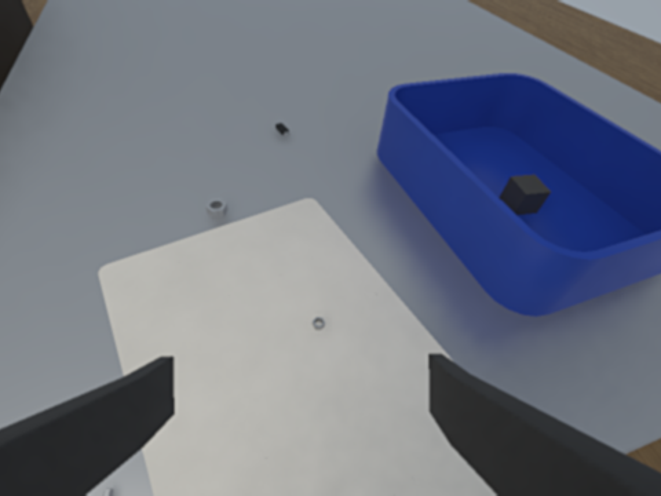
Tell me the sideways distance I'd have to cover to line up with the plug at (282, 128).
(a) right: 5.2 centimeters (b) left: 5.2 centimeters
b
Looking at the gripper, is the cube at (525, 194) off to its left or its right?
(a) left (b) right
b
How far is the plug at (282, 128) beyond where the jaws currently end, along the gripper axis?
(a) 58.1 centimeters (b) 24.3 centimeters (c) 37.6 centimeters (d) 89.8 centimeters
c
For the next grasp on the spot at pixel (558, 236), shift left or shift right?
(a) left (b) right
b
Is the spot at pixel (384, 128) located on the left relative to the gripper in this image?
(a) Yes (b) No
b
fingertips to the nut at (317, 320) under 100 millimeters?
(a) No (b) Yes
a
